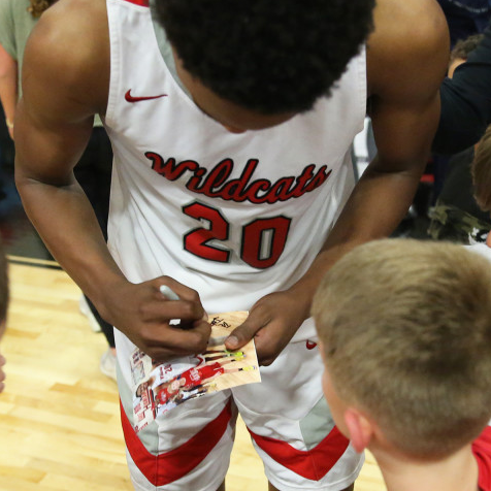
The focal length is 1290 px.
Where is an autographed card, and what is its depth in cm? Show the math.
Location: (191, 373)
Edge pixels: (132, 402), (252, 342)
Apparent span = √((252 − 132)² + (402 − 342)²) = 134 px
Real span ≈ 17.0 cm
Depth = focal length × real span ÷ apparent span = 1290 × 17.0 ÷ 134 = 163.7 cm
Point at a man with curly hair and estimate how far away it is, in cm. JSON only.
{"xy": [232, 202], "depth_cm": 164.8}
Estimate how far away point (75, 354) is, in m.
3.172
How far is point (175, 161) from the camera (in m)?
1.599
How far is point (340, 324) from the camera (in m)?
1.292
